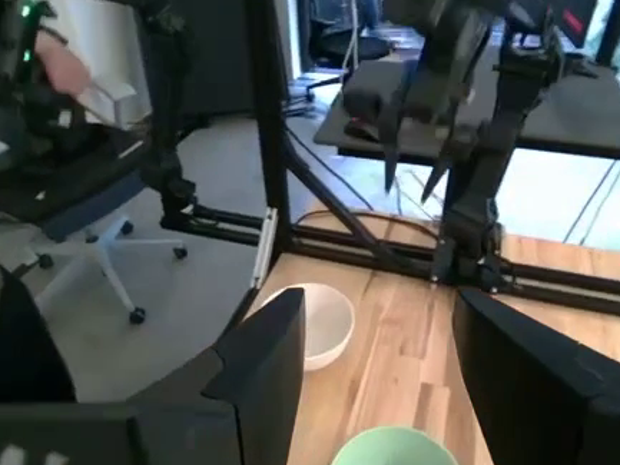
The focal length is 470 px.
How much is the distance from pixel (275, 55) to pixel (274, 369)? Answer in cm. 71.0 centimeters.
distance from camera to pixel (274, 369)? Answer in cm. 7.4 centimeters.
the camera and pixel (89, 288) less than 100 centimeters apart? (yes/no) No.
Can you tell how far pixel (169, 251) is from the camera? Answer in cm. 236.6 centimeters.
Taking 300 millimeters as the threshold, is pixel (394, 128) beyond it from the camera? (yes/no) Yes.
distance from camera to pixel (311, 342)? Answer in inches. 31.0 inches.
